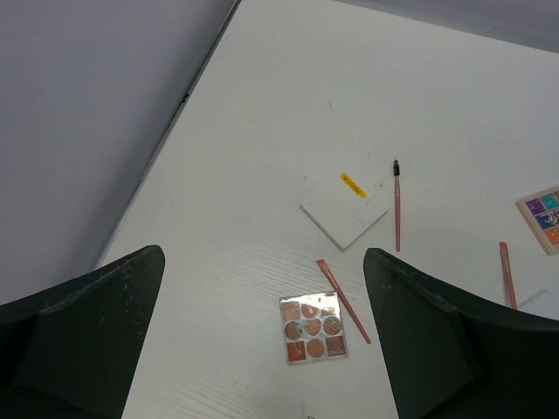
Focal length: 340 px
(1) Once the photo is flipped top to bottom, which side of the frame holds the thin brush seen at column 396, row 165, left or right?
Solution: right
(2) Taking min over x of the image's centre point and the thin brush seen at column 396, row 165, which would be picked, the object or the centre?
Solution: the centre
